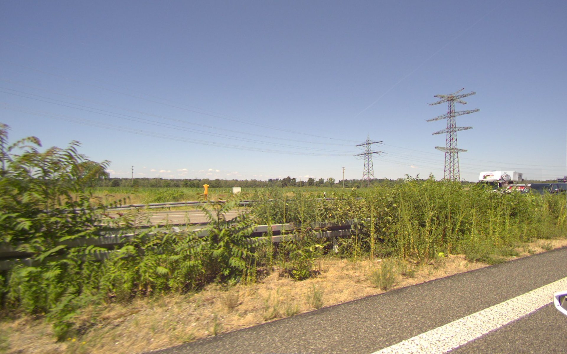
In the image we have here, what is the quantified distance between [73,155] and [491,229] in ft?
28.6

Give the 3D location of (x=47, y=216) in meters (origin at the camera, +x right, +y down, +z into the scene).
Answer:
(-2.79, 0.42, 3.40)

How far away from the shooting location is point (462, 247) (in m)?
6.34

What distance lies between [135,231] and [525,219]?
10677mm

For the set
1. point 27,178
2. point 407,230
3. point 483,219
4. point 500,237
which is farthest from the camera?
point 483,219

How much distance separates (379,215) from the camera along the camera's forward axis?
6049 millimetres

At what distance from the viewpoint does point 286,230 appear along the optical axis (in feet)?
16.9

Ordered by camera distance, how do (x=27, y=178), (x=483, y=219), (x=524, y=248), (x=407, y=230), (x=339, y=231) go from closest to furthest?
(x=27, y=178) → (x=407, y=230) → (x=339, y=231) → (x=524, y=248) → (x=483, y=219)

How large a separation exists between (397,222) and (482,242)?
103 inches

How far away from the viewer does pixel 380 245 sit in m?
5.82

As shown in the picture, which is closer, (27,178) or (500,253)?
(27,178)

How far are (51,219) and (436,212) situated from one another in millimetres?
6620

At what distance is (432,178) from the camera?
23.3 feet

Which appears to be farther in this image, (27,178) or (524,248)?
(524,248)

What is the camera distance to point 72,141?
11.2ft

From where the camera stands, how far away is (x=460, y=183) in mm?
8490

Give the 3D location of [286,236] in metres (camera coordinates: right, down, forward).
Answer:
(0.01, 0.83, 4.40)

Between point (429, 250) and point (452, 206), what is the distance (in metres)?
1.76

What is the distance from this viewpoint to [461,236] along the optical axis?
250 inches

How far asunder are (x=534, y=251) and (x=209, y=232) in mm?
6949

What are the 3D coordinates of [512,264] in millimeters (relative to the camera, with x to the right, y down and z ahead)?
(4198, 1511, 5370)

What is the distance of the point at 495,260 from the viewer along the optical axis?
567 centimetres
